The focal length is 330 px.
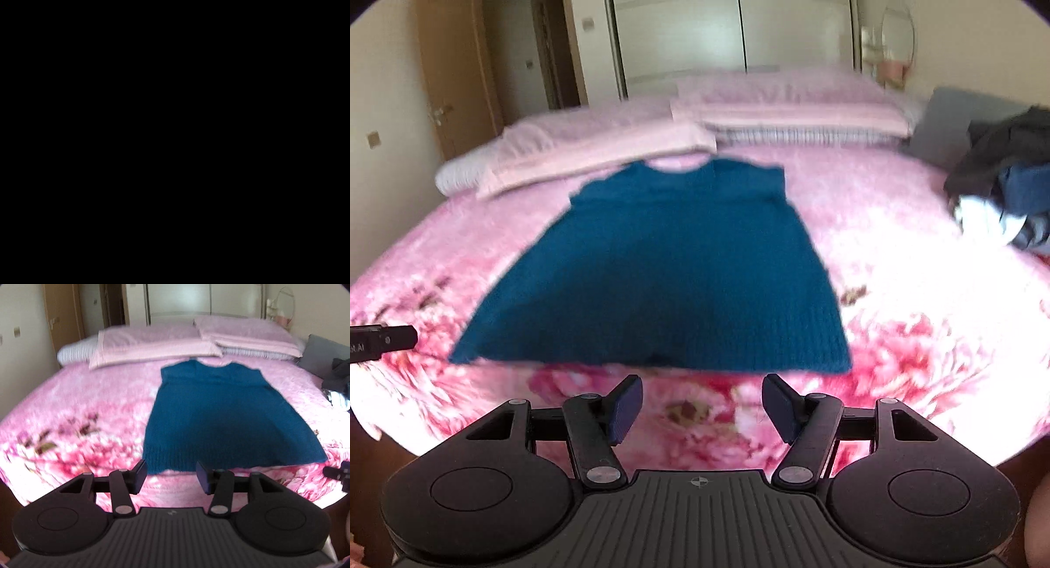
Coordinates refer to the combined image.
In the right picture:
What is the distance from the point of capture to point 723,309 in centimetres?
33.6

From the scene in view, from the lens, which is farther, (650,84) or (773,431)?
(650,84)

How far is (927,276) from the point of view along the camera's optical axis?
356 millimetres

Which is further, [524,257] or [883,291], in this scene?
[524,257]

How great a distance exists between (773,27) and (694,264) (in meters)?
2.310

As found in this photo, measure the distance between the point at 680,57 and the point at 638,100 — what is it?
4.562 ft

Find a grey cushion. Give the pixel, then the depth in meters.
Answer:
(950, 123), 0.656 meters

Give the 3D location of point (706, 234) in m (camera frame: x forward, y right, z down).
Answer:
(0.462, 0.006, -0.102)

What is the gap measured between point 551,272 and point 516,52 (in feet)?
12.431

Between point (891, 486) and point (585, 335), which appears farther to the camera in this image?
point (585, 335)

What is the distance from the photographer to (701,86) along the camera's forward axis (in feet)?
2.911

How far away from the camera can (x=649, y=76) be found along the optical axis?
191.6 cm

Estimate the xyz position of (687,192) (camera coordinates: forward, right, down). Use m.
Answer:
(0.587, -0.027, -0.211)

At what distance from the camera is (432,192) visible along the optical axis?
153.1 centimetres

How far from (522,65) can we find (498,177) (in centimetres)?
308.7

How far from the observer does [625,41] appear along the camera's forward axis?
172.1 cm

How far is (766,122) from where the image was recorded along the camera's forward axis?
33.20 inches

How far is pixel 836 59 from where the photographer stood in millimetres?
1751
